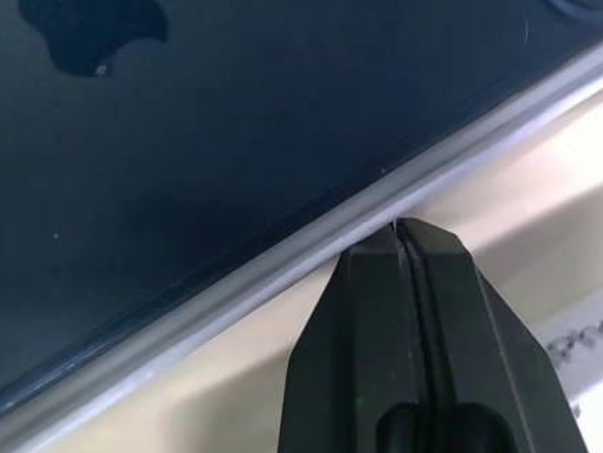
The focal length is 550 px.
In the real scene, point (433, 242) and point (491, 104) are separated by 2.9 cm, point to point.
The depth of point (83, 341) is 8.2 cm.
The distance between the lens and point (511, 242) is 11.0 cm.
